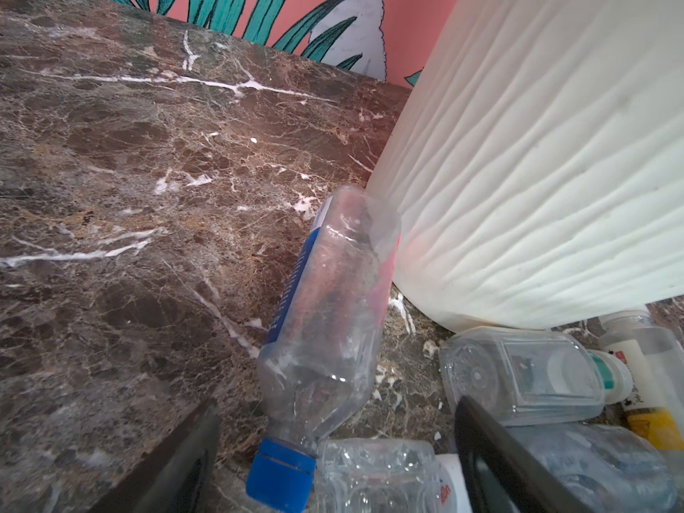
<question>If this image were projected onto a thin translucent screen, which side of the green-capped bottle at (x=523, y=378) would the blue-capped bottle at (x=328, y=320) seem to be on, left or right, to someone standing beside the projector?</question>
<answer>left</answer>
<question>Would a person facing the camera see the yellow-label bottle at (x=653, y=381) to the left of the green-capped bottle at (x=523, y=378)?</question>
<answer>yes</answer>
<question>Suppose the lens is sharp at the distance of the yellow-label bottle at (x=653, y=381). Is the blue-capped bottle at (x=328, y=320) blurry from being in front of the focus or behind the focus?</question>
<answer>in front of the focus</answer>
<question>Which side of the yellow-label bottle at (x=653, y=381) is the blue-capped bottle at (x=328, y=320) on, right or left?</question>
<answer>left</answer>
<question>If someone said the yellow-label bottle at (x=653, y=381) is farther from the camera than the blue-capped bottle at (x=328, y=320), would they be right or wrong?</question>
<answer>right</answer>
